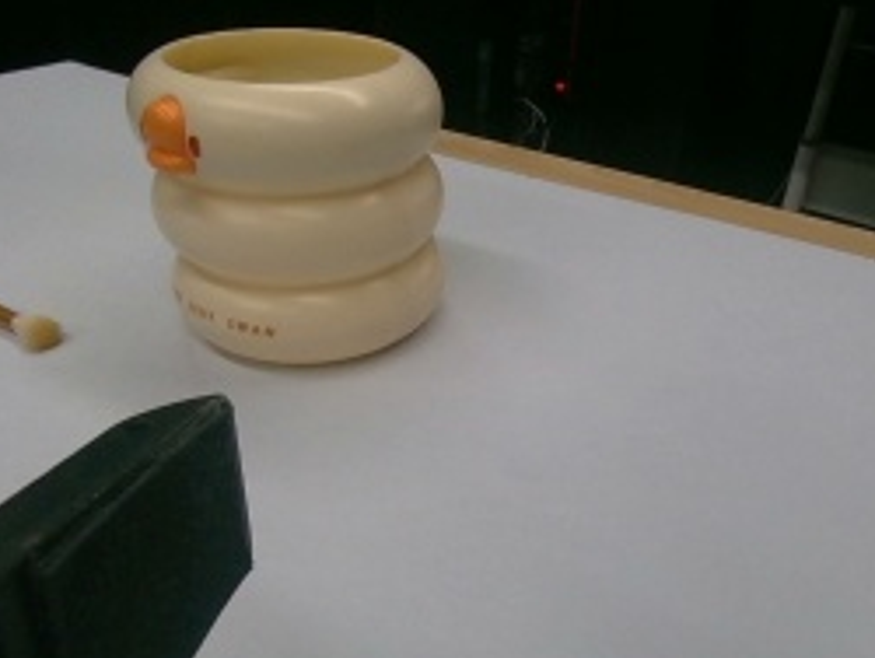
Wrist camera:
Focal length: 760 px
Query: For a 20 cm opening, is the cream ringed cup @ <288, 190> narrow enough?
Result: Yes.
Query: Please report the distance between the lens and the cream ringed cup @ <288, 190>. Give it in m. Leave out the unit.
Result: 0.234
